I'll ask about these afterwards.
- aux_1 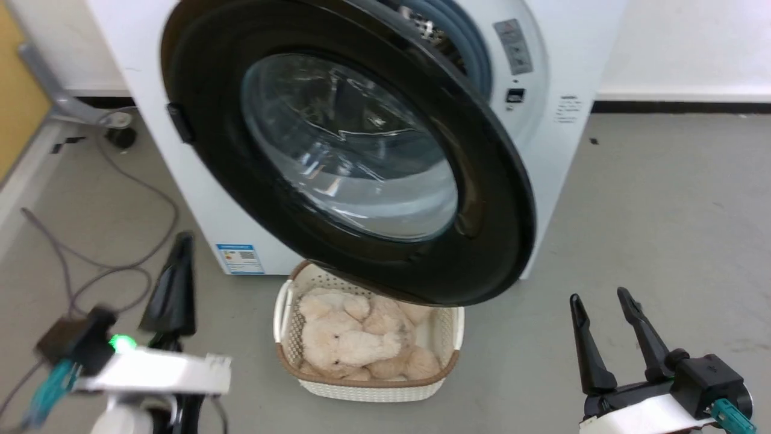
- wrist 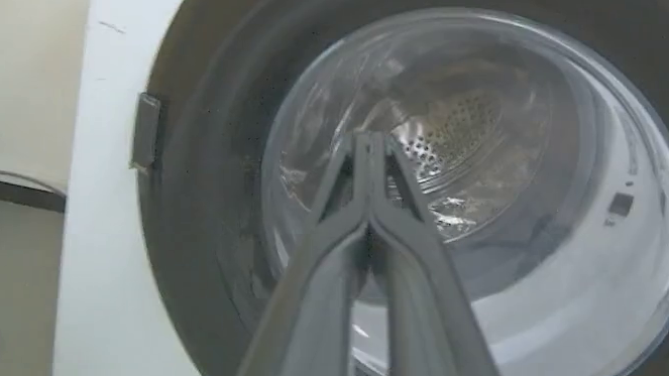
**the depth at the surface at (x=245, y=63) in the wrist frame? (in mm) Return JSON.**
{"value_mm": 362}

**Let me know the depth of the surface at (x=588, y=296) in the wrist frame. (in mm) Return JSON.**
{"value_mm": 492}

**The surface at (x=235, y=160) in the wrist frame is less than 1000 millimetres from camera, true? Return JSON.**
{"value": true}

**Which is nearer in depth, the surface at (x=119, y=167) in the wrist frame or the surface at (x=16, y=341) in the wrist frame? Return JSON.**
{"value": "surface at (x=119, y=167) in the wrist frame"}

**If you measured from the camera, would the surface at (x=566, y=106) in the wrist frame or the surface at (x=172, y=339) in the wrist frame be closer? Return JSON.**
{"value": "surface at (x=566, y=106) in the wrist frame"}

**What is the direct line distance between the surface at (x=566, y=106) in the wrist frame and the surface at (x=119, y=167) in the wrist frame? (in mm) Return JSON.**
{"value_mm": 398}

